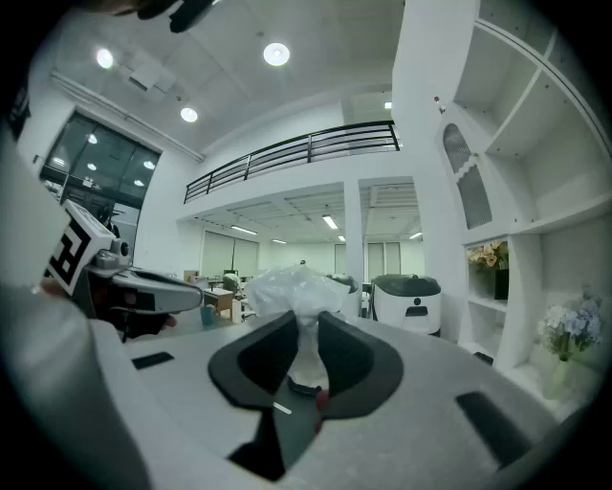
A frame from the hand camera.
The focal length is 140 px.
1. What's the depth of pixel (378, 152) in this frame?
That's 182.7 centimeters.
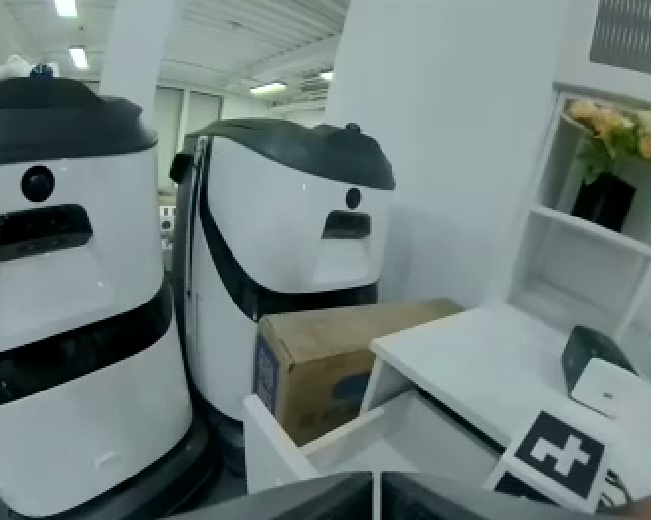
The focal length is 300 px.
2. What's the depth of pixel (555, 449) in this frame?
That's 12.5 centimeters.
